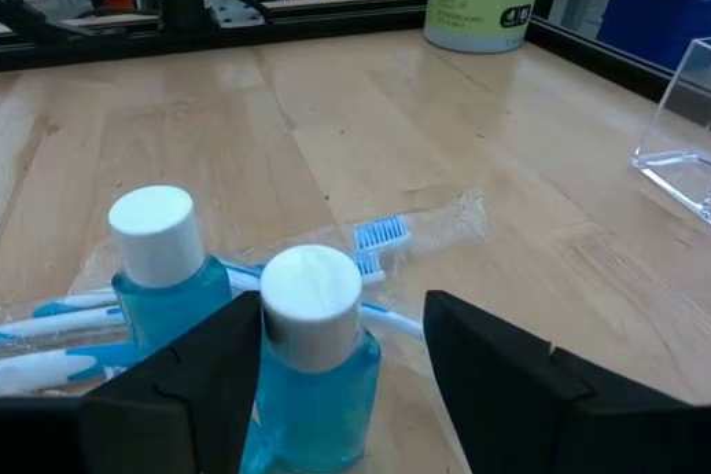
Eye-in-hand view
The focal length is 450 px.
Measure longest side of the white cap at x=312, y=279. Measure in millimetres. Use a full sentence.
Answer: A ruler laid along the white cap at x=312, y=279 would read about 29 millimetres.
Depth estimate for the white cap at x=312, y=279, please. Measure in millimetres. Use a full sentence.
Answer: The white cap at x=312, y=279 lies at roughly 98 millimetres from the camera.
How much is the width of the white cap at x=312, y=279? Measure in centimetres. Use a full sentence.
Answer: The white cap at x=312, y=279 has a width of 2 centimetres.
